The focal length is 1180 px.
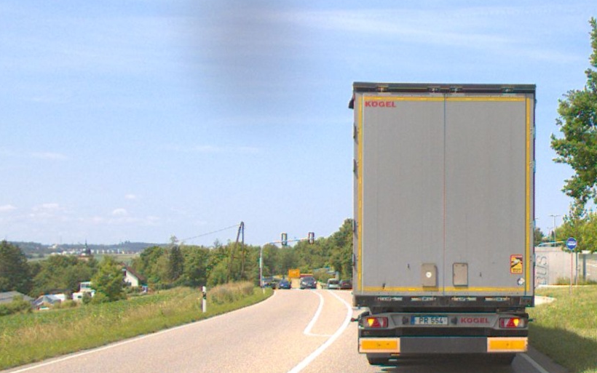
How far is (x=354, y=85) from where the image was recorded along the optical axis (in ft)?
52.6

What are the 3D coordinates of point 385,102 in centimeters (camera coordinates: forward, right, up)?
(1601, 118, 109)

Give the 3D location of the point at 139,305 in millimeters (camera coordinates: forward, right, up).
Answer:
(42238, -5540, -4022)

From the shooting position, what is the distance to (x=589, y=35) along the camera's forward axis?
4488 cm

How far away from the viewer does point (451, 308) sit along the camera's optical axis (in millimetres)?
19138

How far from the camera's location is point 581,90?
44.5m

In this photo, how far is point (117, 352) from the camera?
80.3ft

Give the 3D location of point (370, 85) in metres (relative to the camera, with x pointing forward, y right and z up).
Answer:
(16.03, 0.97, 1.30)

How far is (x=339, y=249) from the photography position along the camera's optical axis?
15.7m

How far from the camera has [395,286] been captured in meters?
15.8

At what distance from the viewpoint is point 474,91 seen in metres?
16.0

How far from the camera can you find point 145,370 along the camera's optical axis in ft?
62.2
